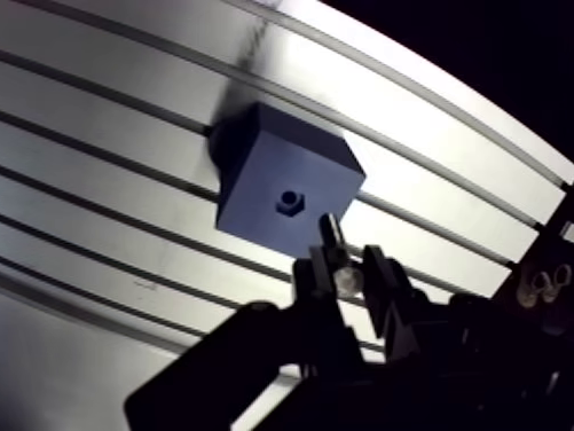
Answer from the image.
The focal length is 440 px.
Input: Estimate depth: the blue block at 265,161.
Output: Depth: 26.5 cm.
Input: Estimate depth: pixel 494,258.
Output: Depth: 41.6 cm.
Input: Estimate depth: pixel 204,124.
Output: Depth: 32.1 cm.
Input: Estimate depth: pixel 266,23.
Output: Depth: 28.9 cm.
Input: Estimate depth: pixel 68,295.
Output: Depth: 39.4 cm.
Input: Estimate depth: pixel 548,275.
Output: Depth: 158.9 cm.
